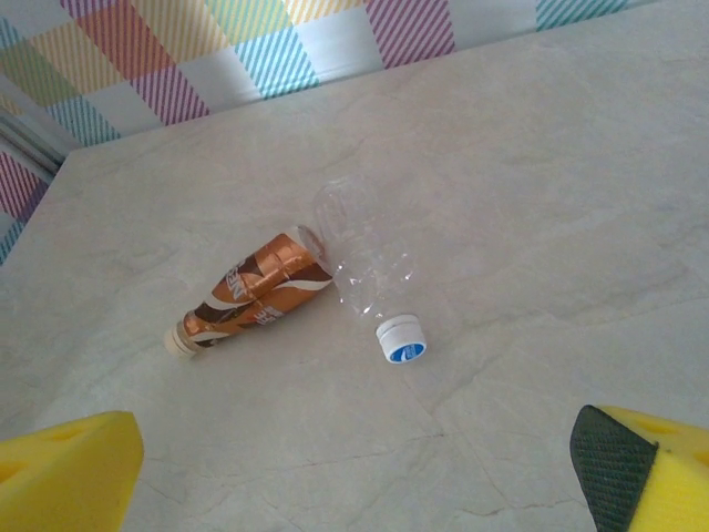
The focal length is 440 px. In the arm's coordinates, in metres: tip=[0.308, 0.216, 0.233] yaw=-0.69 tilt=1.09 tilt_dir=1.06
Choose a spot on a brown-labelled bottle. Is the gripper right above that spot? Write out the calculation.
Brown-labelled bottle: at (253, 290)
Spot straight below the gripper: (476, 518)
Offset right in the image ≈ -0.144 m
Offset up in the image ≈ 0.161 m
Image right, in the arm's axes = (cos(yaw), sin(yaw)) = (cos(-0.69), sin(-0.69)) = (0.771, -0.637)
Image up, in the arm's axes = (-sin(yaw), cos(yaw)) = (0.637, 0.771)
Move = offset right · image right + offset up · image up = -0.144 · (0.771, -0.637) + 0.161 · (0.637, 0.771) = (-0.008, 0.216) m
Target = tip + move = (0.308, 0.216) + (-0.008, 0.216) = (0.300, 0.432) m
Distance to move = √((-0.008)² + 0.216²) = 0.216 m
Lined up (within 0.02 m)? 0.216 ≥ 0.02, so no
